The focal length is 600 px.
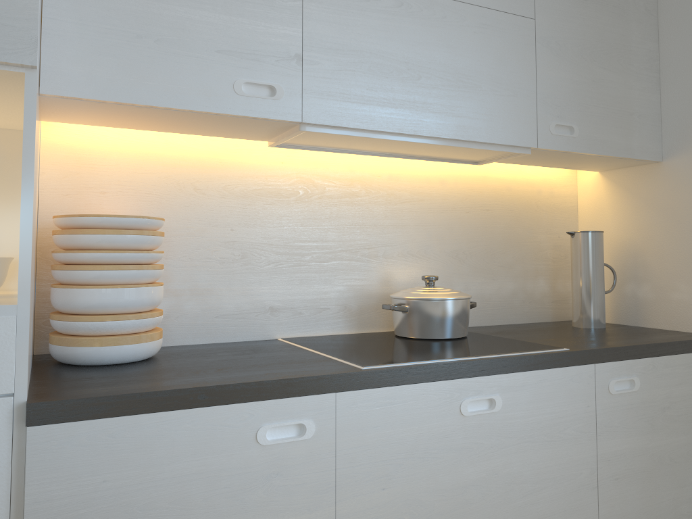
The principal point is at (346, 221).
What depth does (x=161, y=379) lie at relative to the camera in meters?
1.25

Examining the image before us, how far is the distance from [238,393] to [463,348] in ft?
2.30

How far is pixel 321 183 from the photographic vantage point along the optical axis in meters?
1.97

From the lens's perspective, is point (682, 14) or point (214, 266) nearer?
point (214, 266)

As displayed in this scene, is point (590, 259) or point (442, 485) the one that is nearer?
point (442, 485)

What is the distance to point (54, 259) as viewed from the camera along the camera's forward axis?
4.78 feet

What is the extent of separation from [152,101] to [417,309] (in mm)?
974

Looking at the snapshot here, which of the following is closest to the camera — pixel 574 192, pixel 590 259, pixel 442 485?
pixel 442 485

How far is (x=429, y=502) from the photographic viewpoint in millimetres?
1403

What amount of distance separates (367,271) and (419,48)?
752mm

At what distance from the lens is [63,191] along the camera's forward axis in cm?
163

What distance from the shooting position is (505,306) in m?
2.29

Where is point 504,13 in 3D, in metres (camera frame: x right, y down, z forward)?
(0.49, -0.64, 1.86)

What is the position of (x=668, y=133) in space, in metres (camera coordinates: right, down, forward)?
(1.15, -0.32, 2.14)

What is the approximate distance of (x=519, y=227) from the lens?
234cm

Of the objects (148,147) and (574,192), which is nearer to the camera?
(148,147)

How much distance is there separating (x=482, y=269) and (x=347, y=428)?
1098 millimetres

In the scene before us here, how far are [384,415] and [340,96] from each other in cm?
81

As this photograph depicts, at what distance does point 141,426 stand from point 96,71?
0.76m

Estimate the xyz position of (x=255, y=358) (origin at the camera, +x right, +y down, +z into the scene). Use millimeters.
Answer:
(-230, 346, 1515)

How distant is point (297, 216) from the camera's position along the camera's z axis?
1.93 meters

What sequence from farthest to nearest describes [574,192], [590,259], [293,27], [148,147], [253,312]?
[574,192] → [590,259] → [253,312] → [148,147] → [293,27]

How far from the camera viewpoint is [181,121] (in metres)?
1.52
